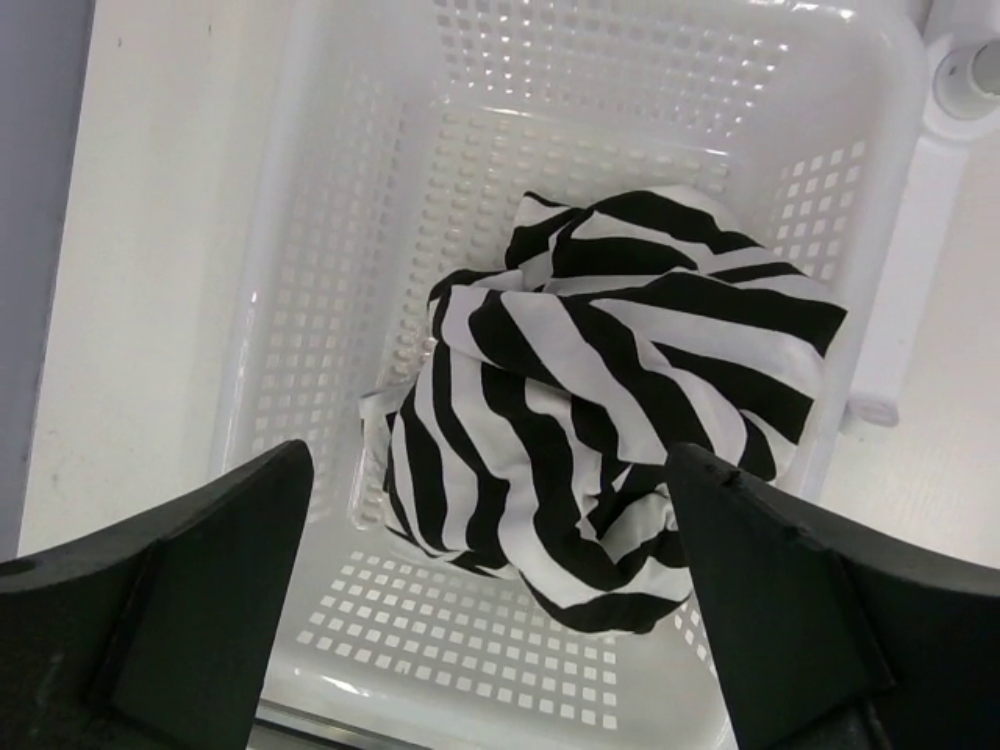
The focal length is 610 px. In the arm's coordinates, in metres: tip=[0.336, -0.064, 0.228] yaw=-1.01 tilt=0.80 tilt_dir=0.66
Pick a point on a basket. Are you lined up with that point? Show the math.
Basket: at (425, 110)
Spot straight below the gripper: (520, 412)
Gap right in the image ≈ -0.066 m
Gap up in the image ≈ 0.161 m
Image right, in the arm's axes = (cos(yaw), sin(yaw)) = (cos(-1.01), sin(-1.01)) = (0.532, -0.847)
Image up, in the arm's axes = (-sin(yaw), cos(yaw)) = (0.847, 0.532)
Move = gap right · image right + gap up · image up = -0.066 · (0.532, -0.847) + 0.161 · (0.847, 0.532) = (0.101, 0.142) m
New position = tip + move = (0.336, -0.064) + (0.101, 0.142) = (0.437, 0.078) m
Length of the move = √(0.101² + 0.142²) = 0.174 m
Lined up (within 0.02 m)? 0.174 ≥ 0.02, so no
